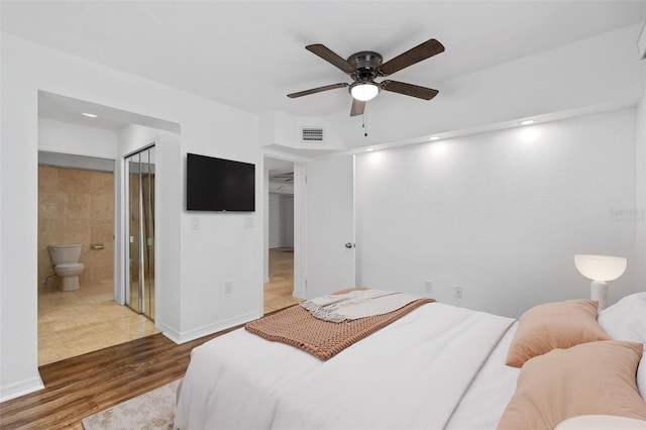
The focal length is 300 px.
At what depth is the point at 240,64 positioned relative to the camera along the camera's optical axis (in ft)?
8.57

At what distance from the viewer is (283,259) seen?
8727 mm

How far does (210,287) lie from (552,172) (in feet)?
11.8

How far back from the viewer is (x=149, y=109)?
2.89 metres

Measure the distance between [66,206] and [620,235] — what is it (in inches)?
291

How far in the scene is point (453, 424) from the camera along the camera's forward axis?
103 cm

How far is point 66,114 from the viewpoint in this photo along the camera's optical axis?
3605 millimetres

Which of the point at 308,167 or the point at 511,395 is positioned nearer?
the point at 511,395

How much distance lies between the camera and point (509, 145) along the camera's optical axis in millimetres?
2971

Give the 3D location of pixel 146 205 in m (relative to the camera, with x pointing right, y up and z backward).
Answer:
(-2.19, 0.12, -3.78)

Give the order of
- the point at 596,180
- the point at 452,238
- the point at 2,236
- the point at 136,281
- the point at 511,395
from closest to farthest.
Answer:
the point at 511,395
the point at 2,236
the point at 596,180
the point at 452,238
the point at 136,281

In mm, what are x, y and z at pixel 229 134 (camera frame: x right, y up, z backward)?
(-1088, 935, -3541)

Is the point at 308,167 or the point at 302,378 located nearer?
the point at 302,378

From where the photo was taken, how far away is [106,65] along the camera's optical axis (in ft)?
8.54

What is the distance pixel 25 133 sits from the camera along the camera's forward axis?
2.23 m

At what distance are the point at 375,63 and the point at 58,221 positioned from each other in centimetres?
575

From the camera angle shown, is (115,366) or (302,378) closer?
(302,378)

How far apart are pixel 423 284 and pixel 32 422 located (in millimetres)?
3442

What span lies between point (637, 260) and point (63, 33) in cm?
468

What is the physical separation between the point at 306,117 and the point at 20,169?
9.09ft

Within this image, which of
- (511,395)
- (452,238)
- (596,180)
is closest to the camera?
(511,395)

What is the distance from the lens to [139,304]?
3.97 metres

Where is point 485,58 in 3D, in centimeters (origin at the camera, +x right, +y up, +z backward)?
(137, 133, -258)
